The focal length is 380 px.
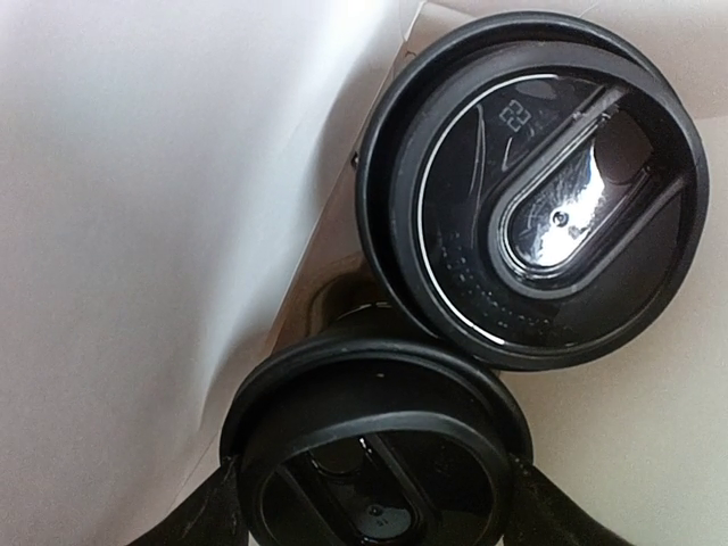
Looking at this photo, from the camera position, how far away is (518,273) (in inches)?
4.28

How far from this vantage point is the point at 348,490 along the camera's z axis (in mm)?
96

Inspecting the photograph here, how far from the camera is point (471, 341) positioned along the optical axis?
11.2 centimetres

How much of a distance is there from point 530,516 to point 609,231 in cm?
8.5

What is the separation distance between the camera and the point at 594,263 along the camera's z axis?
106 mm

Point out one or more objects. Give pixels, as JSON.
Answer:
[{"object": "black lidded coffee cup", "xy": [375, 444]}]

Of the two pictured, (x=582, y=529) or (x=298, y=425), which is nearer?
(x=582, y=529)

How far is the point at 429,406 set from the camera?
89 mm

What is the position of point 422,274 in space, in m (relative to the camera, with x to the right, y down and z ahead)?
(0.014, -0.002, 0.106)

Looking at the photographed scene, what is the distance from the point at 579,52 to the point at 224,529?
15.0 cm

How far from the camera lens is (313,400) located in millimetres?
94

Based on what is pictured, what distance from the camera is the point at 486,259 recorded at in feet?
0.350

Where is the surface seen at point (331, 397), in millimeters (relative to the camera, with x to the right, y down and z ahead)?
(-10, 29, 94)

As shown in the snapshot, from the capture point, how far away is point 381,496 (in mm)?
95

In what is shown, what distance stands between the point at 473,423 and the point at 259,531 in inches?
2.55

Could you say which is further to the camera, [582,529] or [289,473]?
[289,473]

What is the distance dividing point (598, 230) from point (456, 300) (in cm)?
5.0
